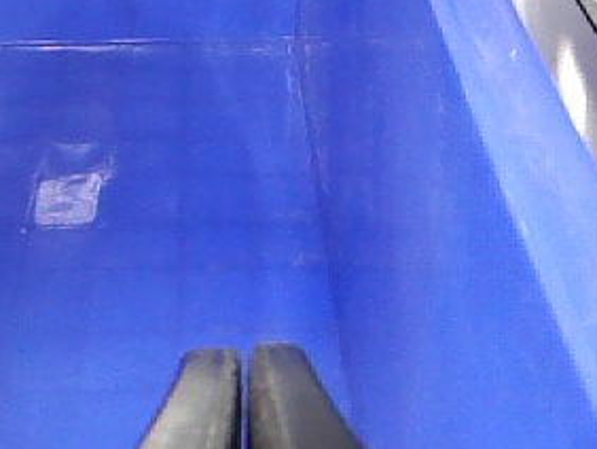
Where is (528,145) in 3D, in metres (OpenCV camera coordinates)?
(0.040, -0.014, 0.188)

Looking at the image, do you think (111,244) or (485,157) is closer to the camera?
(485,157)

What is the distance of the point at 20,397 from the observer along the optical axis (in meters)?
0.36

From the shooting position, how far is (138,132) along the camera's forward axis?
1.598 feet

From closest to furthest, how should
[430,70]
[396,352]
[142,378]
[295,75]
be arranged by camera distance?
1. [430,70]
2. [396,352]
3. [142,378]
4. [295,75]

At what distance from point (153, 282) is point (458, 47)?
0.22m

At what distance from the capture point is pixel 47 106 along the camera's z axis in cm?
50.3

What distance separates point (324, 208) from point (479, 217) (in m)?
0.23

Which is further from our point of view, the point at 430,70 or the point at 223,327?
the point at 223,327

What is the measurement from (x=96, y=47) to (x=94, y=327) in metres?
0.21

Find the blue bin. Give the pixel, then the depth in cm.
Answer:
(449, 113), 21.6 cm

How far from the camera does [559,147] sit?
0.614ft

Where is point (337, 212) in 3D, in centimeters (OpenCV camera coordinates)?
(1.5, -0.4, 39.1)

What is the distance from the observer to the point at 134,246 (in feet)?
1.39

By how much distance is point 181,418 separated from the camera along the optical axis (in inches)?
3.89

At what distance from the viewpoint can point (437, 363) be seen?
234 mm

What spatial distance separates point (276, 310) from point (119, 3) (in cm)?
22.0

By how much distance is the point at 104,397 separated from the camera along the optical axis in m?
0.36
